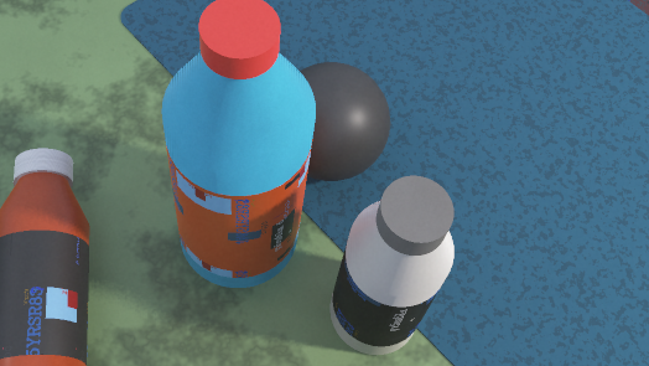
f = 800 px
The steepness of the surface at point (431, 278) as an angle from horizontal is 67 deg.
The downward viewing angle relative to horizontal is 62 deg.
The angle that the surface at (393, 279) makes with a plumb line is 23 deg.
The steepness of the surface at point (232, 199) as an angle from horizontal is 90 deg.
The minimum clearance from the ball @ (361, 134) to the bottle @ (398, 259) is 43mm.
